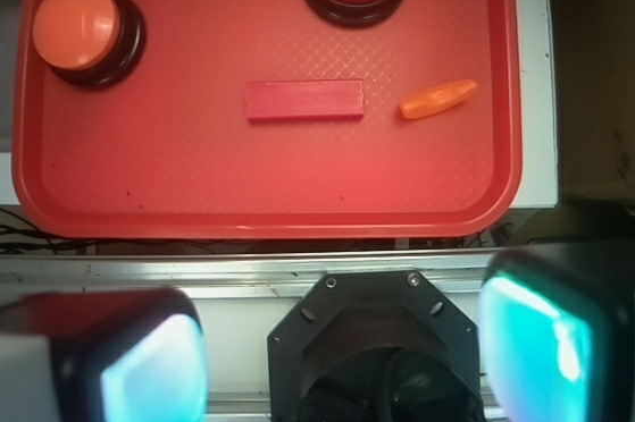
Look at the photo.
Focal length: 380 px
Which of the orange button @ <76, 17> or the red rectangular block @ <319, 99> leaves more empty space between itself and the top of the image?
Answer: The red rectangular block.
If some code reports x(the red rectangular block @ <319, 99>) < x(the orange button @ <76, 17>) for this photo, which way across the image, right or left, does its x-axis run?
Answer: Left.
Poking the orange button @ <76, 17> so it moves away from the image's vertical centre line: right or left side?
Answer: Right.
Picture a shutter sliding up over the image from the bottom. Which gets covered first: the orange button @ <76, 17> or the red rectangular block @ <319, 99>?
Answer: The red rectangular block.
